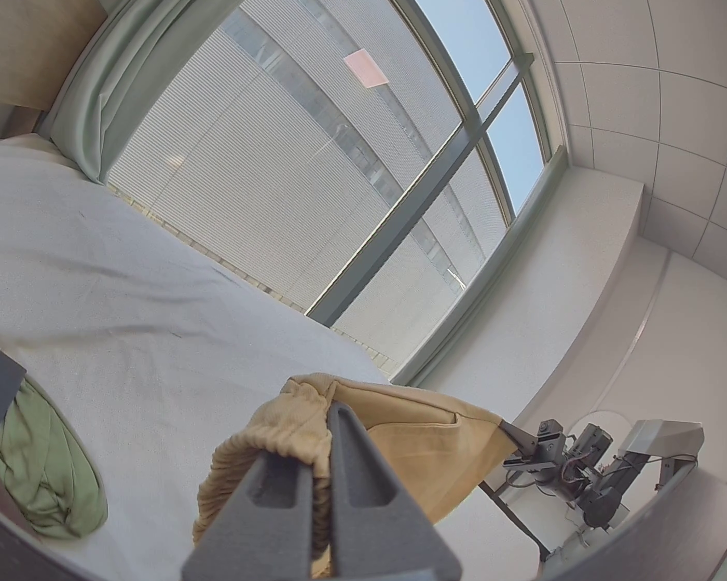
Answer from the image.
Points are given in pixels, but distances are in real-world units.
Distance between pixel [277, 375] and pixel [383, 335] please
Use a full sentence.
The estimated distance from pixel [383, 335] to pixel [277, 375] is 135.5 centimeters.
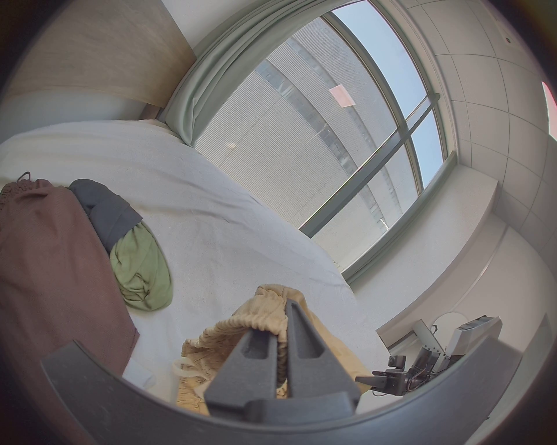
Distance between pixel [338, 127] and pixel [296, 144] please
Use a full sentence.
The estimated distance from pixel [296, 144] to pixel [338, 127] is 43.1 centimeters.
